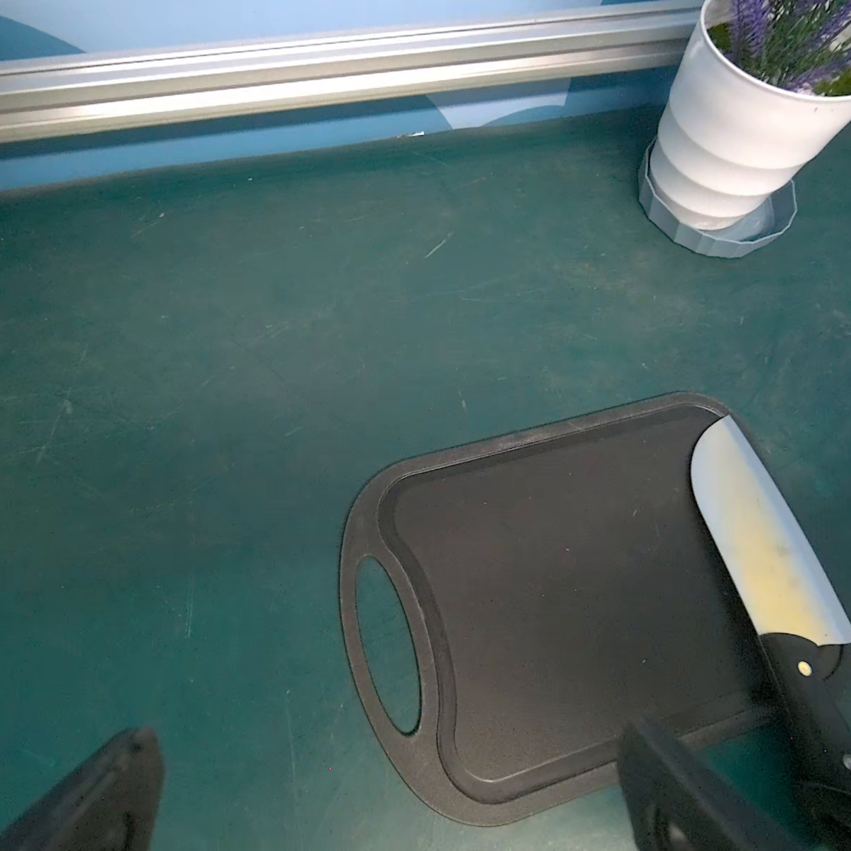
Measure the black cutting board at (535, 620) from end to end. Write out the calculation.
True span: about 24.6 cm
Edges: (351, 667), (727, 573)
Span in pixels = sqrt((727 - 351)^2 + (667 - 573)^2) = 388 px
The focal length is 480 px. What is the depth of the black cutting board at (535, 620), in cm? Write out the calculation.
Depth = focal length * true span / span in pixels = 480 * 24.6 / 388 = 30.4 cm
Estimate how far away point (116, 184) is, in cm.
38.2
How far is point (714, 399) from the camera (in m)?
0.349
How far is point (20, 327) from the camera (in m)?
0.335
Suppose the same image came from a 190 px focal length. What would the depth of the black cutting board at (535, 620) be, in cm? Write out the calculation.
Depth = focal length * true span / span in pixels = 190 * 24.6 / 388 = 12.0 cm
